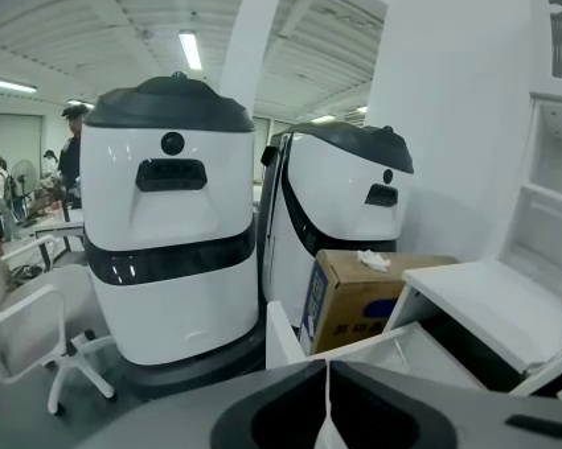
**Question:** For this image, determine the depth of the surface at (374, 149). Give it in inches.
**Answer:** Around 24.6in.

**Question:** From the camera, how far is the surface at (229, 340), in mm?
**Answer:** Roughly 688mm.

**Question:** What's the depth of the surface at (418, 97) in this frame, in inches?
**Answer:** 34.9in or so.

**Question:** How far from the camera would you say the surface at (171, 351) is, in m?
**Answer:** Roughly 0.579m from the viewpoint.

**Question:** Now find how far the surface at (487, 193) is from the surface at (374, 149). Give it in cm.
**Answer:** Around 49.8cm.

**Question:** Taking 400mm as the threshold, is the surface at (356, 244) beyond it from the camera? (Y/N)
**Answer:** Y

